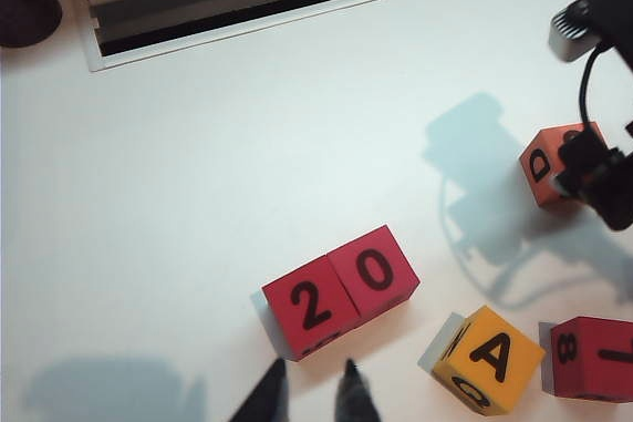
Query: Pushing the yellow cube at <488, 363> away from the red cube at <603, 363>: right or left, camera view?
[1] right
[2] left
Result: 2
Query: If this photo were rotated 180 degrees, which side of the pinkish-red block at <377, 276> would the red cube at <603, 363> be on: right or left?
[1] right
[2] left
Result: 2
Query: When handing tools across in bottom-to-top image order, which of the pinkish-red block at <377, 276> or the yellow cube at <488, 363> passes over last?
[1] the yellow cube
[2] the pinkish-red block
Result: 2
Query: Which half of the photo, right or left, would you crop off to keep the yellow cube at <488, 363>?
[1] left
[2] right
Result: 1
